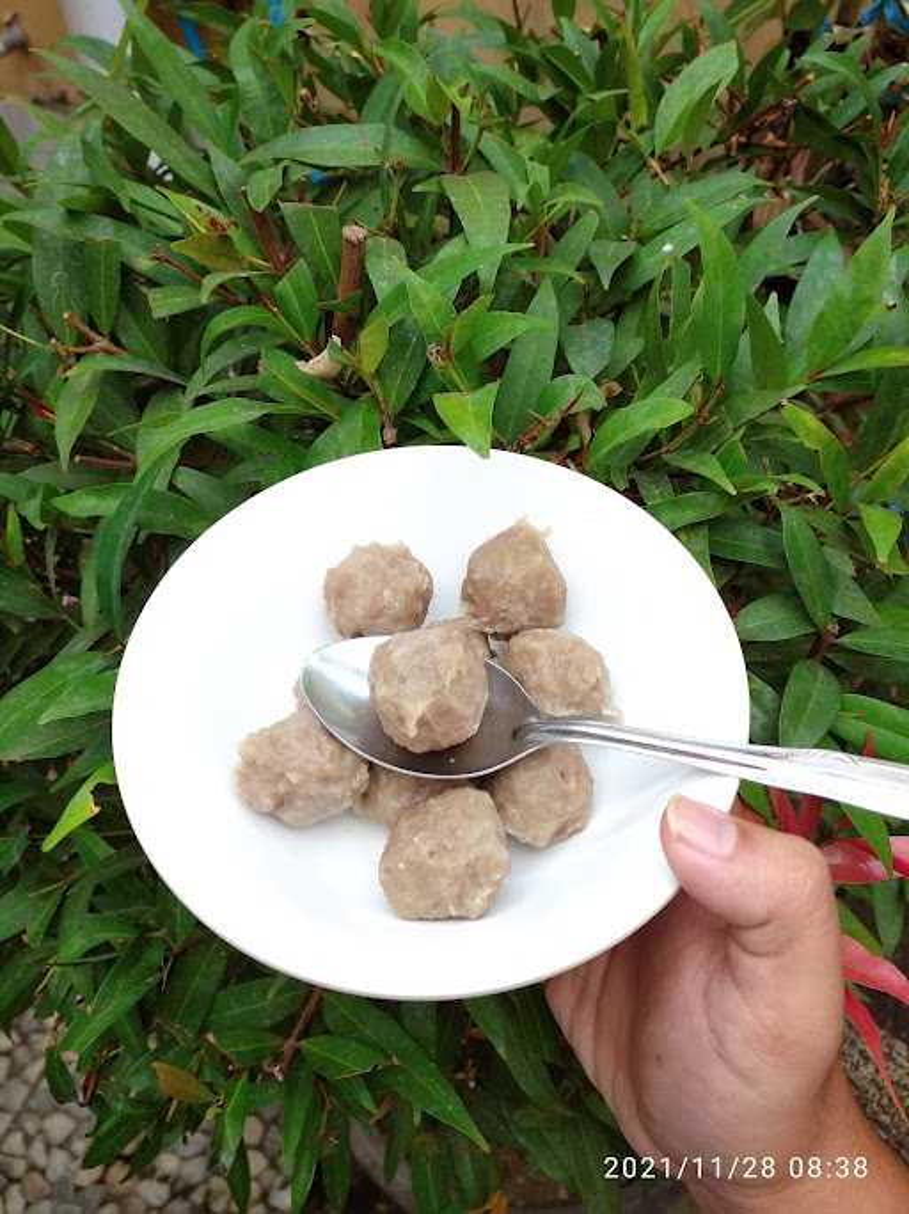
Operator: Any idea how wide the spoon bowl is?
Robot: 39 millimetres
Operator: Any idea how wide the white plate is?
Robot: 175 millimetres
Operator: Any idea how wide the meatball @ (444, 858) is?
Robot: 33 millimetres
Operator: Any idea how wide the plate rim is?
Robot: 163 millimetres
Operator: How far would I have to move to get from the plate rim @ (490, 987) to the spoon bowl @ (373, 744) in a straight line?
Robot: 89 millimetres
Operator: Can you tell how far the spoon bowl is from the camera?
Robot: 450 millimetres
